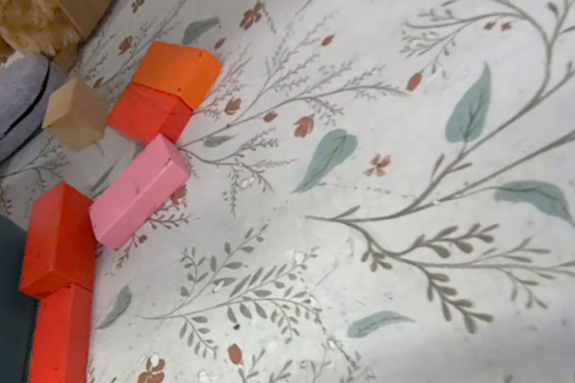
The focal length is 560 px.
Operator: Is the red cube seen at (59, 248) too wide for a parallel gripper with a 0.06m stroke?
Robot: No
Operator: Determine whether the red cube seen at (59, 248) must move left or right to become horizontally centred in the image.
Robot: Right
